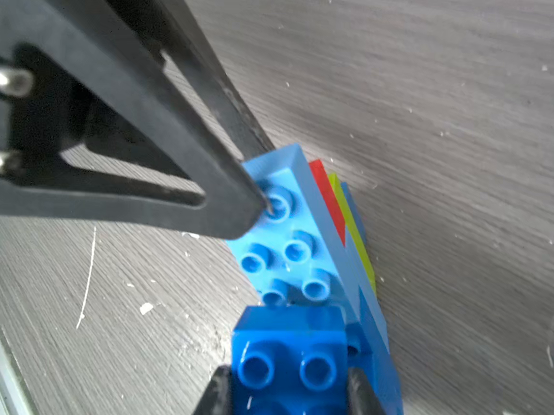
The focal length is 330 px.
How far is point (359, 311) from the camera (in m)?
0.111
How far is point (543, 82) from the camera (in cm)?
17.4
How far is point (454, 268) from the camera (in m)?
0.167
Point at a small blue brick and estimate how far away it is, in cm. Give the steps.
Location: (289, 342)
Edges: (232, 386), (346, 388)
Size in the image = √((346 - 232)² + (388 - 386)²) = 114 px
Actual size ≈ 2.9 cm
Distance = focal length × actual size / size in the image = 330 × 2.9 / 114 = 8.4 cm
